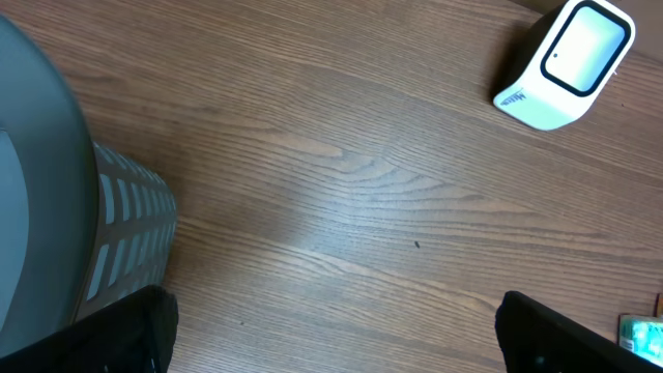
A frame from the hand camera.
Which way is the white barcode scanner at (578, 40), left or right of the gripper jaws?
Right.
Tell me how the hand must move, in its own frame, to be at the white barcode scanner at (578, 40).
Right 26.3 cm, up 5.6 cm, forward 32.0 cm.
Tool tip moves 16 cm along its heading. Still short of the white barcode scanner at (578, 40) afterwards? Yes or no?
Yes.
